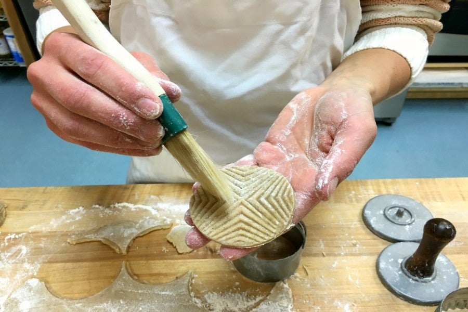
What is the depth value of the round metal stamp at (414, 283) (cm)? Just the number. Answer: 48.3
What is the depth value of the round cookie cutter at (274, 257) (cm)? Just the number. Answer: 51.4
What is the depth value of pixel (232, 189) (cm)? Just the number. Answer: 48.3
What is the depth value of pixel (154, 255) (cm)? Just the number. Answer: 52.4
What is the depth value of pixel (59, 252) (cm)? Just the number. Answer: 53.2
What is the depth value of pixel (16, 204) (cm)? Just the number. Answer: 58.6
